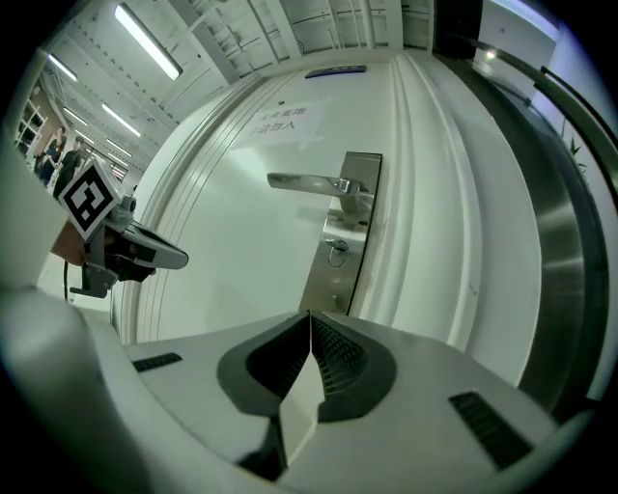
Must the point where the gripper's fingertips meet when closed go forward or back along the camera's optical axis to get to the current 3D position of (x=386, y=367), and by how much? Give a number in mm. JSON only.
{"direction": "back", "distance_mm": 63}

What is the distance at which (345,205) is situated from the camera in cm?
19.7

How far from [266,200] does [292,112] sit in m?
0.355

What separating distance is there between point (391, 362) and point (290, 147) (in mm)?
406

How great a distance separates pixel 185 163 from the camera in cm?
50.6

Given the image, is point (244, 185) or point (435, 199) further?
point (244, 185)

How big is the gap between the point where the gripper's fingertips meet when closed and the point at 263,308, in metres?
0.148

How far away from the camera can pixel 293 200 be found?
0.879ft

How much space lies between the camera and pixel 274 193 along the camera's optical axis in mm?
287

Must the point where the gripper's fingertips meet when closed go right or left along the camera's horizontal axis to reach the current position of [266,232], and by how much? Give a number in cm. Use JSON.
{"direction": "left", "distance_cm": 7.4}

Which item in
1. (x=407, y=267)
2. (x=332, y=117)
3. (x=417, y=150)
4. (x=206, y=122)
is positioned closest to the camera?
(x=407, y=267)

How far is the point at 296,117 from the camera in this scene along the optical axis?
363mm

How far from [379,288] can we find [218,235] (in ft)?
1.097

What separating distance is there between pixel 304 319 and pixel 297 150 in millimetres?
348

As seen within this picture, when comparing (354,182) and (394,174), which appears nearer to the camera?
(354,182)

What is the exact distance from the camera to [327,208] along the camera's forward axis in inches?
9.51

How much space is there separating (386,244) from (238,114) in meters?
0.871

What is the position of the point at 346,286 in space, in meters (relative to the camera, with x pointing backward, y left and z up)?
(-0.191, -0.048, -0.059)

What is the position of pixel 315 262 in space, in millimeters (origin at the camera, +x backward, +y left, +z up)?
(-217, -7, -30)

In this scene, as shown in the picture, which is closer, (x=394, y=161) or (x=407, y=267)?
(x=407, y=267)

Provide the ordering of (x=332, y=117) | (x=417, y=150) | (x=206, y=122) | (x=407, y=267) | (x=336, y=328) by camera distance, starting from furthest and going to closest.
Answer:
1. (x=206, y=122)
2. (x=332, y=117)
3. (x=417, y=150)
4. (x=407, y=267)
5. (x=336, y=328)

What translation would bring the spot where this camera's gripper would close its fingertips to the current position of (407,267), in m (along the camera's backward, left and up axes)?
(-0.044, -0.119, 0.024)

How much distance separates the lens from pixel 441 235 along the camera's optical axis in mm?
137

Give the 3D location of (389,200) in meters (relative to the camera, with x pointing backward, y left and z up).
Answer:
(-0.189, -0.112, 0.061)

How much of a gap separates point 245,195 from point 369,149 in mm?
286

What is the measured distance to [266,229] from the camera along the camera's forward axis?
0.266 m

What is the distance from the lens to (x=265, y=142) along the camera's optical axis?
1.188 feet
